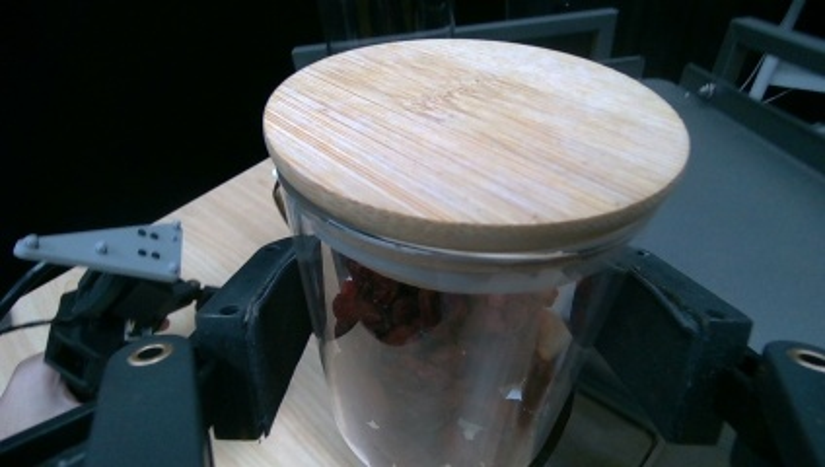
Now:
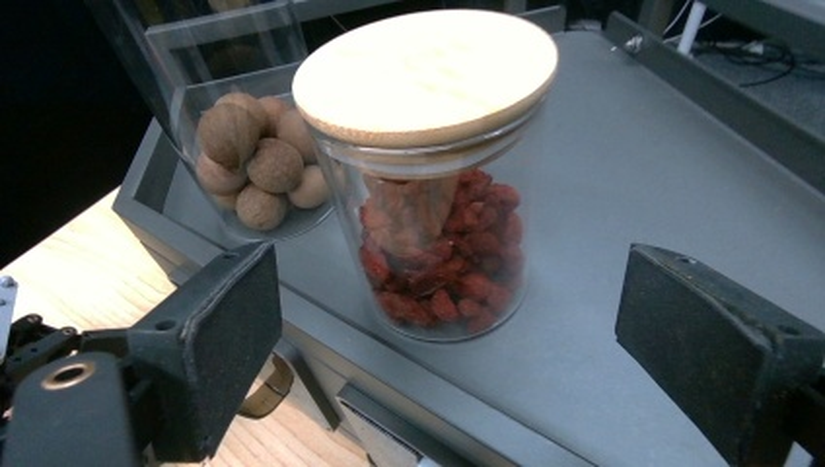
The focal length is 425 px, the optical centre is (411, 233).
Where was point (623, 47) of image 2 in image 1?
[696, 93]
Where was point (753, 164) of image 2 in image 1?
[818, 188]
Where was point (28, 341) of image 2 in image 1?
[163, 282]
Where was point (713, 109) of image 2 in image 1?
[780, 144]
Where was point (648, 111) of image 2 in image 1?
[720, 143]
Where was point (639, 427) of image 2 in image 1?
hidden
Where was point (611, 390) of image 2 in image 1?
hidden
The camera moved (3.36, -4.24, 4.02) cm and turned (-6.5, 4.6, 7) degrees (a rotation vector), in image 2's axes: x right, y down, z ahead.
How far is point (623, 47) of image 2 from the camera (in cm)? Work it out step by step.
Same point in image 1: (696, 93)
Lens distortion: small
Corrected for the turn = (696, 93) rotated by (6.5, -4.6, -7) degrees = (640, 13)
Disparity in y = 13 - 47 = -34 px
Pixels from centre = 13 - 233 = -220 px
Depth = (focal length * move down - pixels from centre * move ahead) / disparity = (425 * (-4.24) - (-220) * 4.02) / (-34) = (-1802 - (-884.4)) / (-34) = -917.6 / (-34) = 27.0 cm
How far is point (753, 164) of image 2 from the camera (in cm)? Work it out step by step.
Same point in image 1: (818, 188)
Lens distortion: small
Corrected for the turn = (818, 188) rotated by (6.5, -4.6, -7) degrees = (755, 98)
Disparity in y = 98 - 164 = -66 px
Pixels from centre = 98 - 233 = -135 px
Depth = (focal length * move down - pixels from centre * move ahead) / disparity = (425 * (-4.24) - (-135) * 4.02) / (-66) = (-1802 - (-542.7)) / (-66) = -1259.3 / (-66) = 19.1 cm
